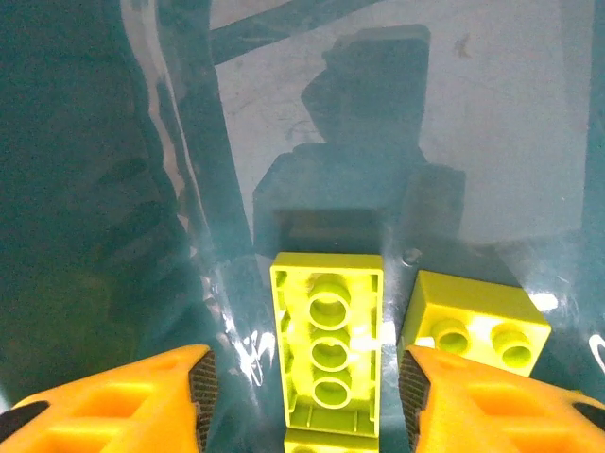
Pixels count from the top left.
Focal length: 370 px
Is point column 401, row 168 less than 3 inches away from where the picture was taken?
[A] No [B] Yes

A

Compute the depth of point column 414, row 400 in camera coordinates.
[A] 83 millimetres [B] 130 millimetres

A

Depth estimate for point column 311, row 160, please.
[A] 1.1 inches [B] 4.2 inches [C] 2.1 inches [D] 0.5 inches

B

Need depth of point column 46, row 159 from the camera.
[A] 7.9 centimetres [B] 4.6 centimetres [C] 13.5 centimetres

A

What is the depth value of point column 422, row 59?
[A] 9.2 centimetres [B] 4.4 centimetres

A

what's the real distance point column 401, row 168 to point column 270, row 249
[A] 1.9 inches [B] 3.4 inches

A

